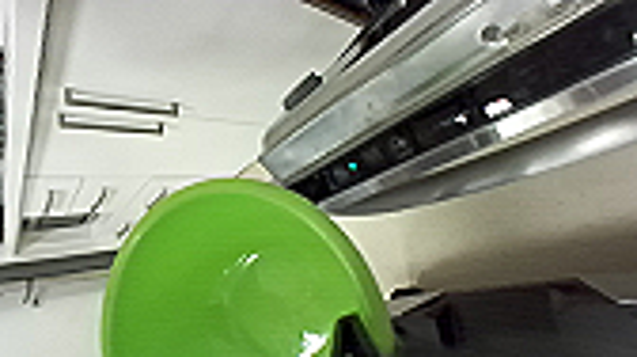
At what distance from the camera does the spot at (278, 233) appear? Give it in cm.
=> About 17.2 cm.
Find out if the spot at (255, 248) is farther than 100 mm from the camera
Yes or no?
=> Yes.
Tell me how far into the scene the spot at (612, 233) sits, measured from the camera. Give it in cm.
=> Looks like 65.2 cm.
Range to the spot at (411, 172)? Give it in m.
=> About 0.317 m from the camera.
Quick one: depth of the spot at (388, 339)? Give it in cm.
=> I'd say 13.1 cm.
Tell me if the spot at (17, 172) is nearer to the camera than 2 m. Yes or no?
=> Yes.
